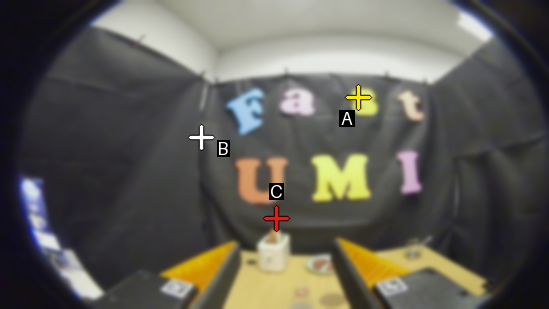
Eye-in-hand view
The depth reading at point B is 1201 mm.
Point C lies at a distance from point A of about 1058 mm.
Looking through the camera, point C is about 980 mm away.
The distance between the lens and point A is 1115 mm.
